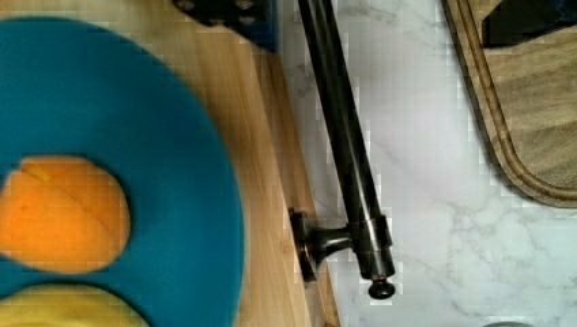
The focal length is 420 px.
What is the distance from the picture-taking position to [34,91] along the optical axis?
0.232 metres

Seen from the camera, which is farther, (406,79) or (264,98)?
(406,79)

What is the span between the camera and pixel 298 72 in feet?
1.166

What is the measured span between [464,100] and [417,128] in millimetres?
43

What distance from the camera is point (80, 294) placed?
213mm

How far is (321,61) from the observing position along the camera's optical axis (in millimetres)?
267

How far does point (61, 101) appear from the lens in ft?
0.763

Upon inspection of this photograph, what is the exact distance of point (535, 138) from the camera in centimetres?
31.4

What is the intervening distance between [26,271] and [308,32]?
214mm

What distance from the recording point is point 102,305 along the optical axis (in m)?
0.212

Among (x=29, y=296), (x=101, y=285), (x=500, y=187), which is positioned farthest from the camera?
(x=500, y=187)

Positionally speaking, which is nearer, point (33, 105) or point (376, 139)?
point (33, 105)

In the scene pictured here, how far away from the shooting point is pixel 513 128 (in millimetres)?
316

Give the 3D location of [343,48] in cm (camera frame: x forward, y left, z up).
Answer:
(35.3, -4.1, 9.3)

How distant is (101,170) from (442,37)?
27.2 centimetres

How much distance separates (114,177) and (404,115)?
0.735 ft

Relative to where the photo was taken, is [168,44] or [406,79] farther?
[406,79]

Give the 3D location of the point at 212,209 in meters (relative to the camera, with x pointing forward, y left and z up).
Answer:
(0.215, 0.042, -0.026)

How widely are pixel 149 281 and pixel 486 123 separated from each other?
257mm

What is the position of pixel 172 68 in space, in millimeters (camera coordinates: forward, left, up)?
(235, 69, 50)

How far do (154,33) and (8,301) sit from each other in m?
0.156

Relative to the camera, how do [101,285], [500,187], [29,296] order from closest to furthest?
[29,296]
[101,285]
[500,187]

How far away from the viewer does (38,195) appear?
183 millimetres
